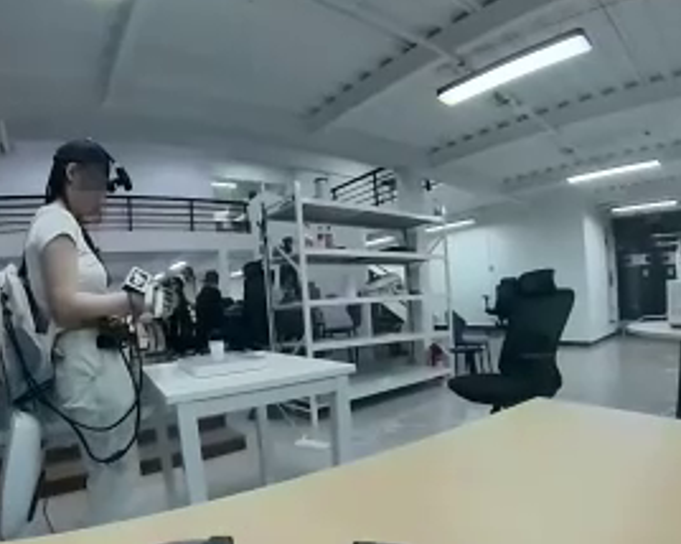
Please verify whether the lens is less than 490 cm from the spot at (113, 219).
no
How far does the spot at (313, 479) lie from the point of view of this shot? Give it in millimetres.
393 mm
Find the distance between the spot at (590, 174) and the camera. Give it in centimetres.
458.8 cm
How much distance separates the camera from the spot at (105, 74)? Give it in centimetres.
254.7 cm
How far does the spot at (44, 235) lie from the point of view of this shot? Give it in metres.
0.898 m
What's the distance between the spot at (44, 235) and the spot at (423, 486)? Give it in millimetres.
1106 mm
